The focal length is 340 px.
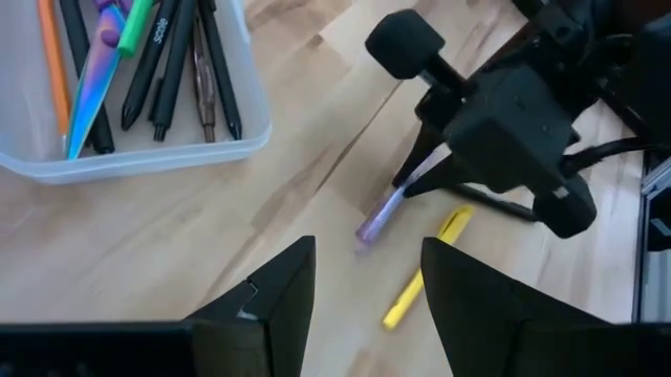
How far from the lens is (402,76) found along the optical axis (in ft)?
0.707

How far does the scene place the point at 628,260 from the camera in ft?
1.348

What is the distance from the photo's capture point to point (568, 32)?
175 millimetres

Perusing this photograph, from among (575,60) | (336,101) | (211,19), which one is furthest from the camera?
(336,101)

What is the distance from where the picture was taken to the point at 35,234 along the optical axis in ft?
0.566

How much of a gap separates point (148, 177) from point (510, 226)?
1.040 ft

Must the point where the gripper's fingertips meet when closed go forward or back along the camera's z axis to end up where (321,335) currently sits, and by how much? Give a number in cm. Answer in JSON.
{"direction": "forward", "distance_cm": 11.0}

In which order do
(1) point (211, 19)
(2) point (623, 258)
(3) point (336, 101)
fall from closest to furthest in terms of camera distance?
(1) point (211, 19) < (3) point (336, 101) < (2) point (623, 258)

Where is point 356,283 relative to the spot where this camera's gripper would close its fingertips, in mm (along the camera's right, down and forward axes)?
(3, 46, 133)

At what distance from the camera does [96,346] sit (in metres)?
0.035

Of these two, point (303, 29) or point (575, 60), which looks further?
point (303, 29)

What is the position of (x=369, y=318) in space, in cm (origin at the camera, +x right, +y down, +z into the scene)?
(2.2, 8.9, 23.7)

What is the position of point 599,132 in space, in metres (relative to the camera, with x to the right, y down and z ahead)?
(0.386, -0.088, 0.497)

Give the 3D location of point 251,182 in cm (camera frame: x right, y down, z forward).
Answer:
(-5.9, -0.6, 23.2)

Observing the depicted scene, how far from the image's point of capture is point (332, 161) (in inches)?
10.45

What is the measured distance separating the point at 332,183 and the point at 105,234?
14.8 cm

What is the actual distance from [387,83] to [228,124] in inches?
6.17

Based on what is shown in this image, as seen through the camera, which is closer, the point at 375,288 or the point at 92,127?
the point at 92,127

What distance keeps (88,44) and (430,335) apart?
0.986 feet

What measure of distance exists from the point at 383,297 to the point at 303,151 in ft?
0.404

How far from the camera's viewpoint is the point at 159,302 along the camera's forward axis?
18.7 cm

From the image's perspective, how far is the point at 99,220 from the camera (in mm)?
186

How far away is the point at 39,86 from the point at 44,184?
58mm

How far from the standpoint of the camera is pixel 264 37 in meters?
0.268

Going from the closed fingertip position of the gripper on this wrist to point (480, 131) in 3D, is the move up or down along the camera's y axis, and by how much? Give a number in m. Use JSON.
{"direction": "up", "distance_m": 0.048}

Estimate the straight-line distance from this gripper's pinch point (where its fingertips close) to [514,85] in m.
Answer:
0.126
